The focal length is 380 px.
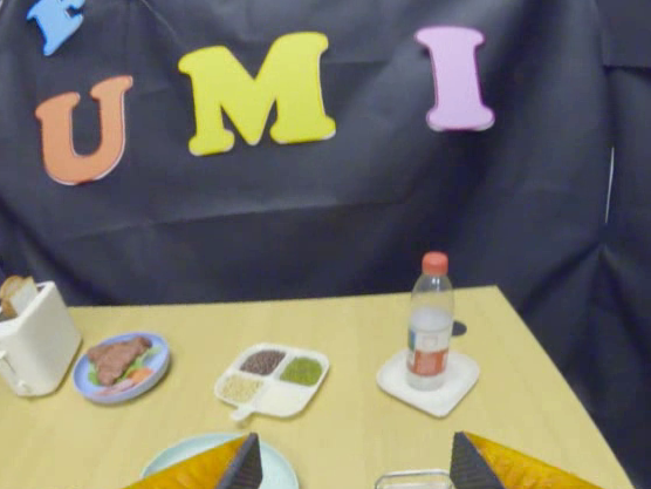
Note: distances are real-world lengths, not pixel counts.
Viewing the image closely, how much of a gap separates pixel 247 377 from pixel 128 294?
57.2 cm

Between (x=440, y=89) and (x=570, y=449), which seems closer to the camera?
(x=570, y=449)

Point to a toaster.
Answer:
[28,340]

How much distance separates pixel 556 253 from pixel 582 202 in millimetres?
171

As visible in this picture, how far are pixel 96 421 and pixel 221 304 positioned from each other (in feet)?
1.681

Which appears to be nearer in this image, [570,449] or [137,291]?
[570,449]

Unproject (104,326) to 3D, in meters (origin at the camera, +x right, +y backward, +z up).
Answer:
(-0.527, -0.759, -0.204)

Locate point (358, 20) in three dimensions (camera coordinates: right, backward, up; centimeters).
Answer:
(6.0, -74.5, 61.7)

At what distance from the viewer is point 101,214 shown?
86.6cm

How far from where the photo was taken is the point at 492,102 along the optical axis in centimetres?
78.6

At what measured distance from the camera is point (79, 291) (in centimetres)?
93.1

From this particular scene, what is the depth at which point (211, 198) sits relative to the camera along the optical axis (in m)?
0.866

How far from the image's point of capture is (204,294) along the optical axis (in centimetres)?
93.4

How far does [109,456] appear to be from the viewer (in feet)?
1.277

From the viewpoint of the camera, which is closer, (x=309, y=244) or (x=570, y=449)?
(x=570, y=449)

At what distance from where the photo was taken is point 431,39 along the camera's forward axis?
0.746 m

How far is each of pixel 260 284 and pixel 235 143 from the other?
394 millimetres

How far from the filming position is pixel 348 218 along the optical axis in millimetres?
880
